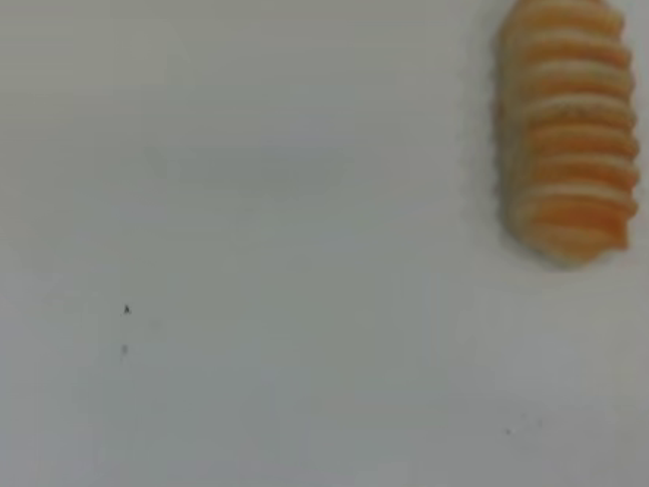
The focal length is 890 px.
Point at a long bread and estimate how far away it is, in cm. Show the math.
Position in the image: (569, 123)
Edge pixels: (495, 129), (635, 129)
Apparent span = 635 − 495 = 140 px
Real span ≈ 6.7 cm
Depth = focal length × real span ÷ apparent span = 890 × 6.7 ÷ 140 = 42.6 cm
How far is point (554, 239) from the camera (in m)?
0.424
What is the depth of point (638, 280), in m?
0.451
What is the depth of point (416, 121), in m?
0.471
